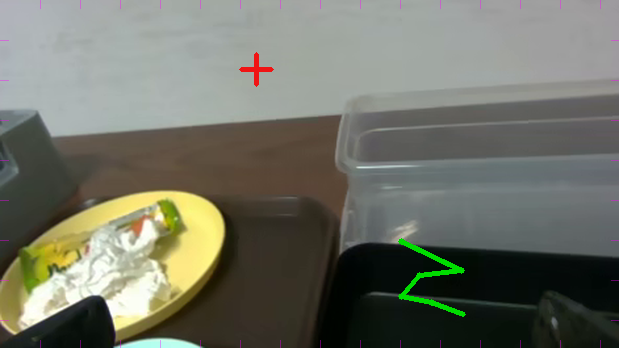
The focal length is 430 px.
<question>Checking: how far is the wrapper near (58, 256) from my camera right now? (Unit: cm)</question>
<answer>36.6cm.</answer>
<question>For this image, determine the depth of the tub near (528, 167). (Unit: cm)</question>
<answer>35.9cm.</answer>
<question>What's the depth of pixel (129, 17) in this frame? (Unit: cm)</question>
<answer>57.7cm.</answer>
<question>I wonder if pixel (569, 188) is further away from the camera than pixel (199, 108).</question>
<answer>No.</answer>
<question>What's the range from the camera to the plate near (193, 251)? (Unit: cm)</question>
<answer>37.8cm.</answer>
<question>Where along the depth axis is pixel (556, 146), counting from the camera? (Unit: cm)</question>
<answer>37.7cm.</answer>
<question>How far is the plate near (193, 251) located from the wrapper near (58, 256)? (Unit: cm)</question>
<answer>11.4cm.</answer>
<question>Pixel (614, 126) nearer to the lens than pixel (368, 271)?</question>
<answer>No.</answer>
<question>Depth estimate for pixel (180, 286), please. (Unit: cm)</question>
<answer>34.4cm.</answer>
